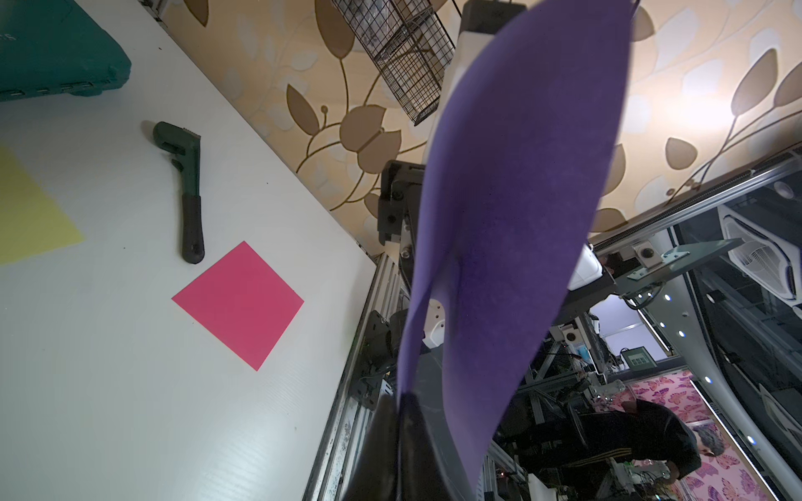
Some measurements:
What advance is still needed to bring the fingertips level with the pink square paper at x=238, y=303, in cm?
28.4 cm
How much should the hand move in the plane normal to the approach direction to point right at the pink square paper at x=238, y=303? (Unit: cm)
Left by 24.6 cm, down by 17.2 cm
